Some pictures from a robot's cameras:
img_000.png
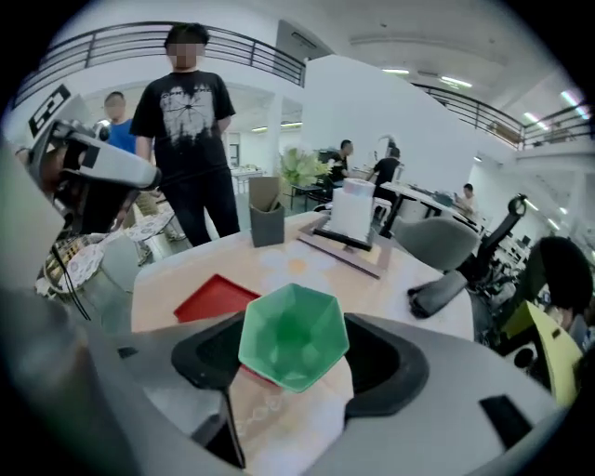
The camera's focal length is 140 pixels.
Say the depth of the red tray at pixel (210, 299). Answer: About 0.20 m.
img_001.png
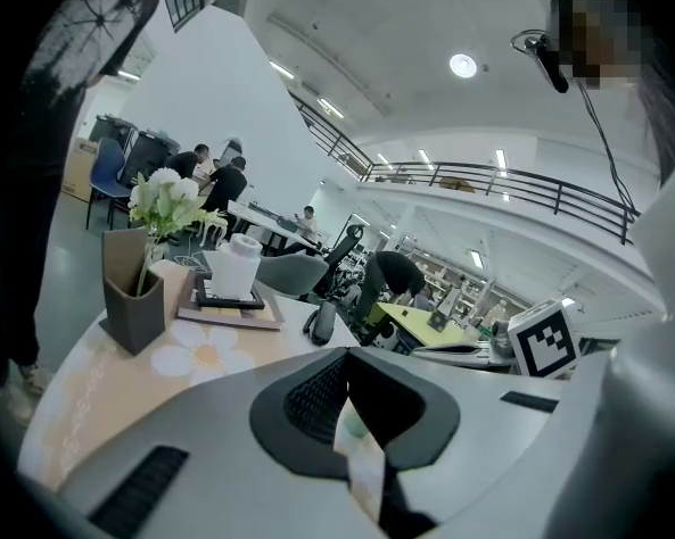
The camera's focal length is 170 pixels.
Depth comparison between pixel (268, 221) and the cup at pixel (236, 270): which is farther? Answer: Pixel (268, 221).
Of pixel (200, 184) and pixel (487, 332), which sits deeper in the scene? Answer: Pixel (200, 184).
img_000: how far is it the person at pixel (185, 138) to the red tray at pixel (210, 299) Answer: About 0.72 m.
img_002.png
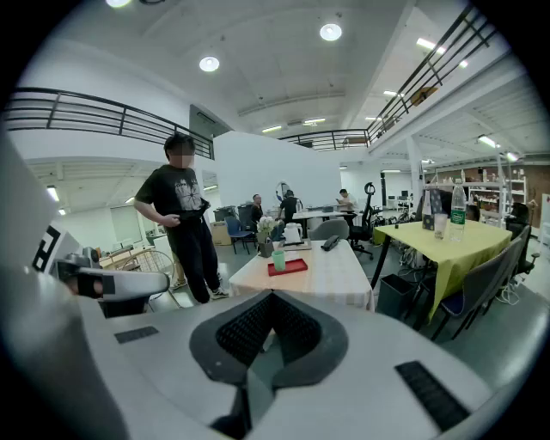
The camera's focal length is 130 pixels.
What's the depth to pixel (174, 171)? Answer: About 0.79 m.
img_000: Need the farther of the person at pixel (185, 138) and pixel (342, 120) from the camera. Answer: Pixel (342, 120).
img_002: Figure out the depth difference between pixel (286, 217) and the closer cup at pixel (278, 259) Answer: About 2.41 m.
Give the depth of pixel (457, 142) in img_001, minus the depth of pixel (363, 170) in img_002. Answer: -1.30 m.
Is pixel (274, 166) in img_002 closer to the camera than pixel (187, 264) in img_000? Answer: No.
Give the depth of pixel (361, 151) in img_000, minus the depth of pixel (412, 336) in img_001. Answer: 1.71 m.
